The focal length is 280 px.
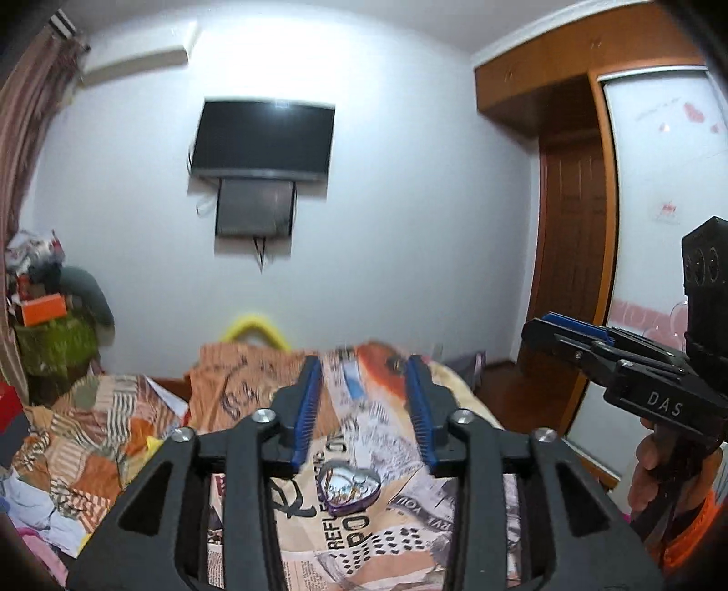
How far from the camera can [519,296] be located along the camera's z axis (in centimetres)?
211.5

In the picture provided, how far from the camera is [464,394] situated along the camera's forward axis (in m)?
0.777

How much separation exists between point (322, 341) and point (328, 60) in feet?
5.632

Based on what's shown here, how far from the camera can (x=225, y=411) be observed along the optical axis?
549mm

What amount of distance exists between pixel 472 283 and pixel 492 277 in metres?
0.212

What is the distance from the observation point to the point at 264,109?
1.153 m

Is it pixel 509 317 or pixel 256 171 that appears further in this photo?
pixel 509 317

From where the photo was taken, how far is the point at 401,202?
158.5 centimetres

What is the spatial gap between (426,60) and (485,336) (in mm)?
2139

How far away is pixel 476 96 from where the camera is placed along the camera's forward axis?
1.606 meters

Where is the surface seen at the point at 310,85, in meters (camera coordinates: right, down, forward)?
(-0.312, -1.188, 1.254)

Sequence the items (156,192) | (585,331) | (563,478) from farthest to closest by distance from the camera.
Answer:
1. (156,192)
2. (585,331)
3. (563,478)

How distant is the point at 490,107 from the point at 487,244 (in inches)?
40.41

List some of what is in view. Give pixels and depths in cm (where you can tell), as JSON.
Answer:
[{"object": "bedspread", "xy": [378, 537]}, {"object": "heart-shaped tin", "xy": [349, 488], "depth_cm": 36.1}, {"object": "dark television", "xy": [263, 141], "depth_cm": 119.2}, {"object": "yellow hoop", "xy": [255, 327]}]

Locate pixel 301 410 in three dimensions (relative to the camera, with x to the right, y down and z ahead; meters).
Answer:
(-0.021, 0.039, 0.085)

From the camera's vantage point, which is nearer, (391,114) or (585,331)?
(585,331)

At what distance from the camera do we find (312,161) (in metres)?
1.302

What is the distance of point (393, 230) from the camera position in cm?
160.5
